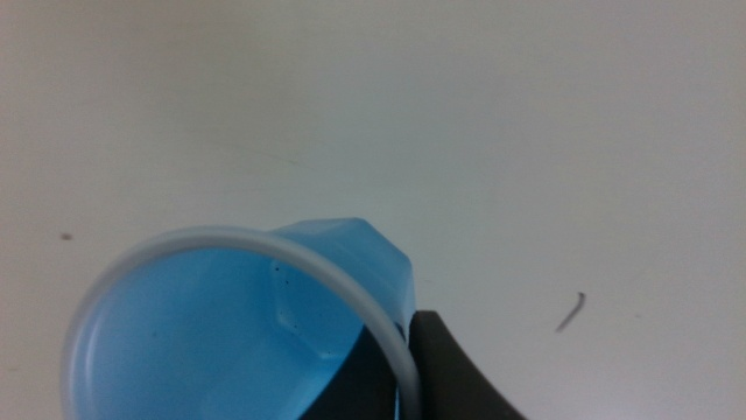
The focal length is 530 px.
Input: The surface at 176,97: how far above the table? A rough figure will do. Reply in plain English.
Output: Measured up from the table, the surface at 176,97 is at 0.00m.
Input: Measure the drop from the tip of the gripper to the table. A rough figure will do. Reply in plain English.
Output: The tool tip's height over the table is 0.12m.
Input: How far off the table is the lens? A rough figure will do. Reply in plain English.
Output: The camera is 0.23m above the table.
